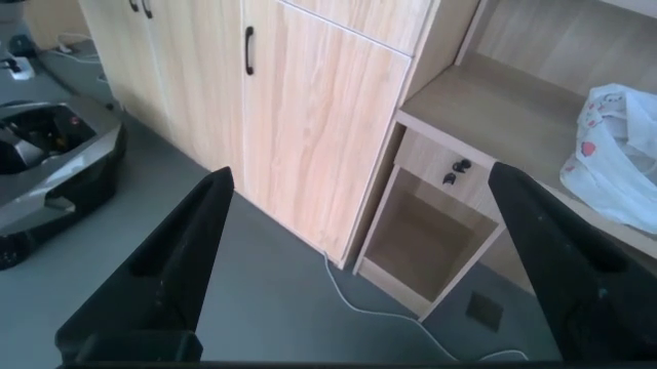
Estimate how far the floor near 257,297 lies from pixel 319,247 in the physical scene. Answer in centimeters.
23 centimeters

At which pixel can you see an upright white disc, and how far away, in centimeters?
not in the image

Please tell me the depth of the open niche near 426,241 as seen from the camera. Answer in centimeters.
105 centimeters

dist pixel 446,172 to pixel 116,22? Answer in centimeters.
104 centimeters

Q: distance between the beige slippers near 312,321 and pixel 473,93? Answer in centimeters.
not visible

Work out whether pixel 311,182 or pixel 447,34 is the more distant one.
pixel 311,182

